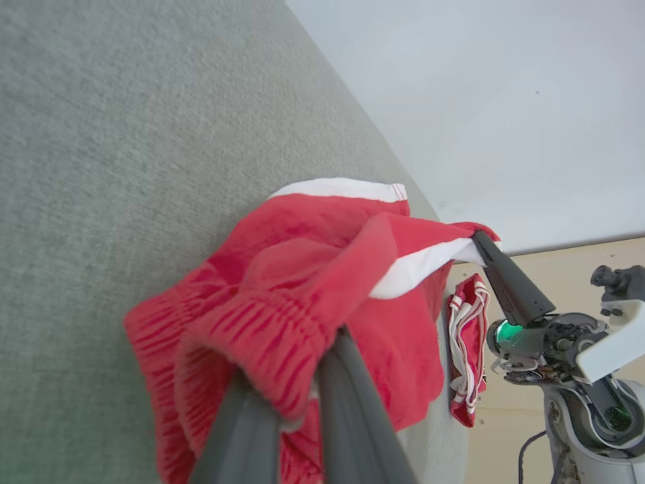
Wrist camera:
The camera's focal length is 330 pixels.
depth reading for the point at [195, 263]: 121 mm
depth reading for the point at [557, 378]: 239 mm
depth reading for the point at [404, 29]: 532 mm
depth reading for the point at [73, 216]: 88 mm
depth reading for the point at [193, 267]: 120 mm
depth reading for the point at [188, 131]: 128 mm
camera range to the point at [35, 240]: 79 mm
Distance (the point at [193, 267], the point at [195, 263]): 2 mm
